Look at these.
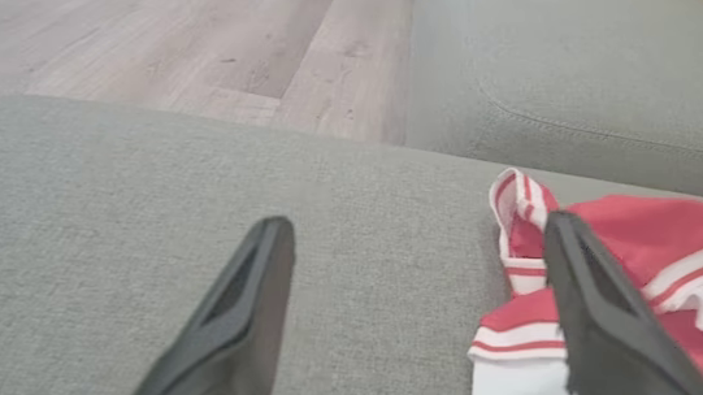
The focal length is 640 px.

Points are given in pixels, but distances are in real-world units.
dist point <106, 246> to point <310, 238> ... 94 millimeters
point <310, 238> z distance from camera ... 326 millimeters
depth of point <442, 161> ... 433 millimeters
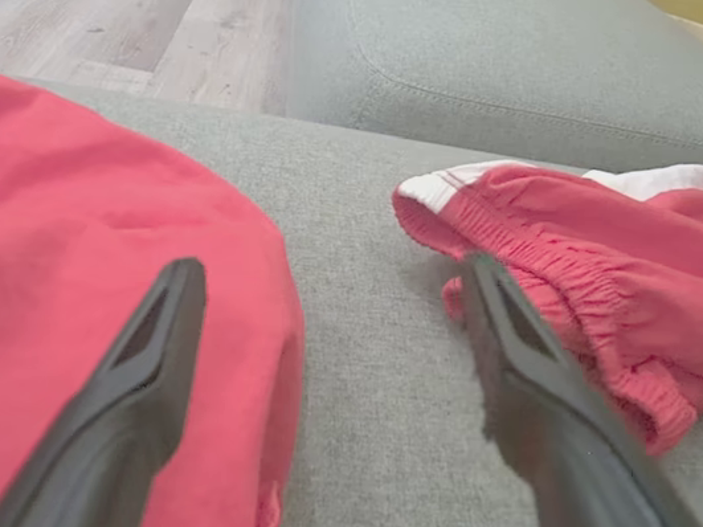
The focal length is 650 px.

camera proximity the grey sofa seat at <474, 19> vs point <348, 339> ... point <348, 339>
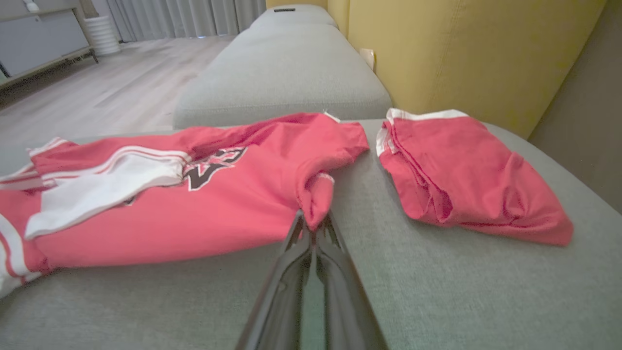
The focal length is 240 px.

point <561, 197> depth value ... 265 millimeters
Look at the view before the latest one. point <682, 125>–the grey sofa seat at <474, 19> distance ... 233 millimeters
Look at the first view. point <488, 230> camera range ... 350 millimeters
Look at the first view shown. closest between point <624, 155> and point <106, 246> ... point <106, 246>
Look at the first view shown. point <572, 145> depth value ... 607 millimeters
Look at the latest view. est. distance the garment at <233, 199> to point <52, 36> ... 2925 millimeters
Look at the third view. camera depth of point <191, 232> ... 162 millimeters
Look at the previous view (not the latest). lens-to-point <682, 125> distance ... 636 millimeters
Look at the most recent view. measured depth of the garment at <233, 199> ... 182 millimeters
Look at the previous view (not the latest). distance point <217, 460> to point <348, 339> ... 108 millimeters
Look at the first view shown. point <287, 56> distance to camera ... 1488 millimeters
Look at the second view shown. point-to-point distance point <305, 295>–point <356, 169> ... 121 millimeters
